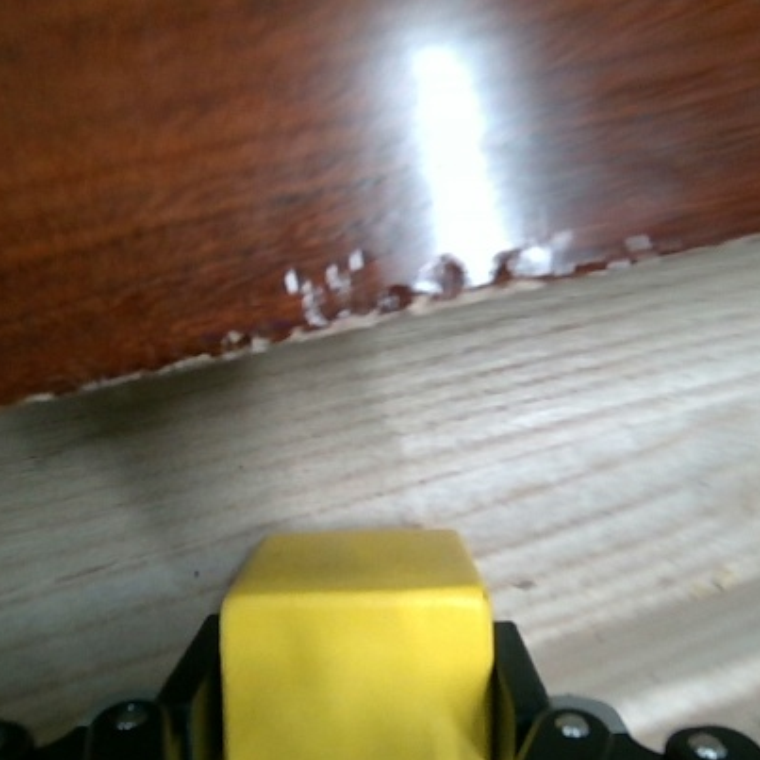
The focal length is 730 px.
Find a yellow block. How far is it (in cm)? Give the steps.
Location: (359, 655)
Opposite edges: (225, 686), (487, 686)
Size in the image = 487 - 225 = 262 px
Real size: about 4.9 cm
Depth = focal length * real size / size in the image = 730 * 4.9 / 262 = 13.7 cm
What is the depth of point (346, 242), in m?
0.107
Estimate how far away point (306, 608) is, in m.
0.136
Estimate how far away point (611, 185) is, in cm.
11.5
